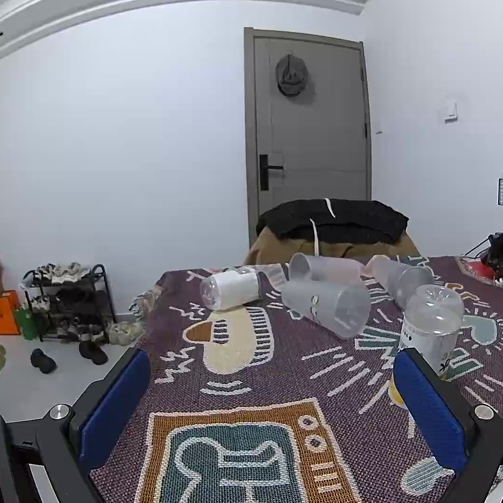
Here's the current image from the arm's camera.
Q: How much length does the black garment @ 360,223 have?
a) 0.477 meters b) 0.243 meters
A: a) 0.477 meters
